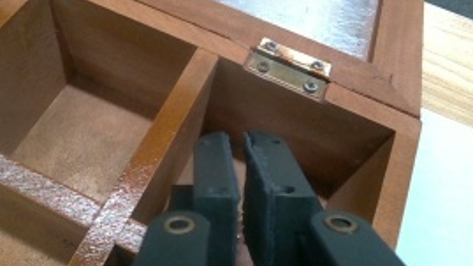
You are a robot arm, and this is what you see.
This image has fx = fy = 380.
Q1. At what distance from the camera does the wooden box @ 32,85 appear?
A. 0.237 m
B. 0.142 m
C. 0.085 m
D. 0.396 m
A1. B.

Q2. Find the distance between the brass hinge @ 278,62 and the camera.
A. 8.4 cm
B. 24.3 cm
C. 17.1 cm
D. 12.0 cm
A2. D.

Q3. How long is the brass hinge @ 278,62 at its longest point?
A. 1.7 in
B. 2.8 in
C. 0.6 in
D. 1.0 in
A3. D.

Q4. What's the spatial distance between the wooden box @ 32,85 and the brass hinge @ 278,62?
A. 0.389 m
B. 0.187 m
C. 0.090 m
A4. C.

